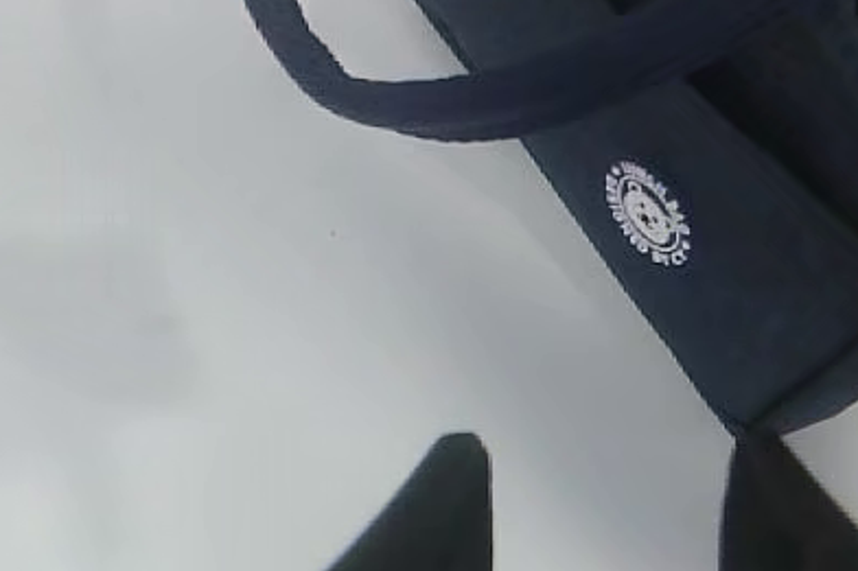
Question: Robot, how far forward along the approach axis is the round white logo near (x=644, y=206) from your fingertips?
1: 54.0 centimetres 2: 107.8 centimetres 3: 27.0 centimetres 4: 13.5 centimetres
Answer: 4

Question: sideways and vertical correction to aim the gripper at the bag near (x=810, y=7)?
1: right by 2.9 centimetres, down by 4.9 centimetres 2: left by 2.9 centimetres, down by 4.9 centimetres 3: right by 2.9 centimetres, up by 4.9 centimetres 4: left by 2.9 centimetres, up by 4.9 centimetres
Answer: 3

Question: Would a 3.2 centimetres advance of the TCP along its approach vector fall short of the bag near (x=810, y=7)?
1: No 2: Yes
Answer: 2

Question: How far must the arm move sideways so the gripper is aligned with the round white logo near (x=644, y=206)? Answer in cm.
Answer: Right by 0.9 centimetres.

